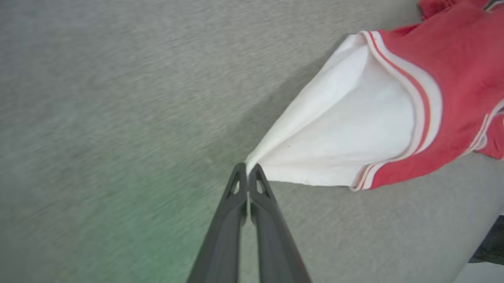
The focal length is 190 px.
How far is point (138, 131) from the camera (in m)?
0.129
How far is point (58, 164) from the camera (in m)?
0.115
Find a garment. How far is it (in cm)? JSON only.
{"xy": [354, 133], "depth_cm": 14.8}
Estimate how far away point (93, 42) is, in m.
0.134
